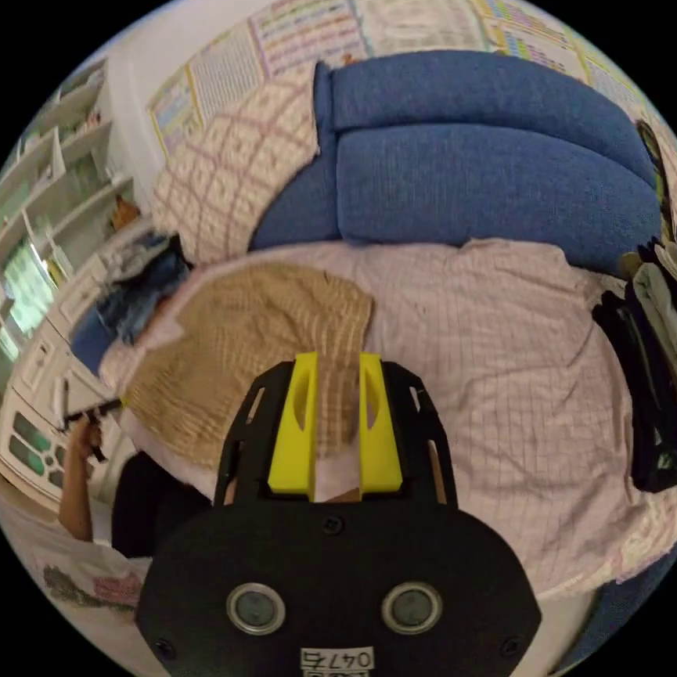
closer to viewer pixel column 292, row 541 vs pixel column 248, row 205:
Pixel column 292, row 541
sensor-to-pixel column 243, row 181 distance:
20.8 in
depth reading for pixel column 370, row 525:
1.6 in
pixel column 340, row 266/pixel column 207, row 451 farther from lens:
Pixel column 340, row 266
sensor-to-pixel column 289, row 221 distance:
23.0 in
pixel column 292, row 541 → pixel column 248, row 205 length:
28.9 in
